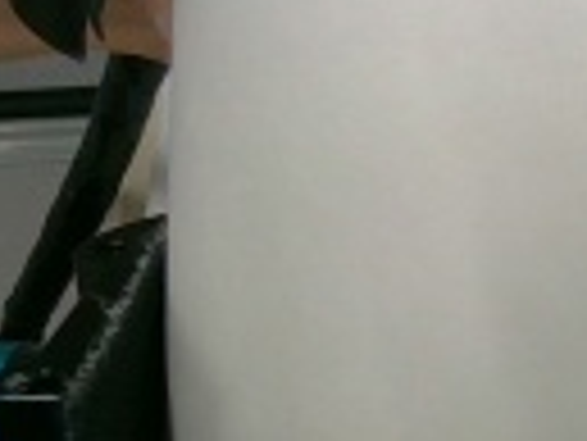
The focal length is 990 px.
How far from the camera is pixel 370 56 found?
7.8 centimetres

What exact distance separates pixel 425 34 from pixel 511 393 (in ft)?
0.09

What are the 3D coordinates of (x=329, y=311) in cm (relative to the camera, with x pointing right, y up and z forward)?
(0.3, -0.7, 8.0)

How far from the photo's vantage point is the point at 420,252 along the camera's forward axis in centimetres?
7.7

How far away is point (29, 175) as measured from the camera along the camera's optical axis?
4.994 ft

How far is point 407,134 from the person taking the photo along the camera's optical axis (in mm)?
77

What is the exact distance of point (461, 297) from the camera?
76mm

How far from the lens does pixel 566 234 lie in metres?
0.07

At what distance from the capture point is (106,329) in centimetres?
8.6

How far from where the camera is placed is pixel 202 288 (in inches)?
3.43

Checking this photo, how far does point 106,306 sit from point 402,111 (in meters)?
0.03

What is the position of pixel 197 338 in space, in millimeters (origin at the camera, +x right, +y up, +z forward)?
(-8, -10, 87)
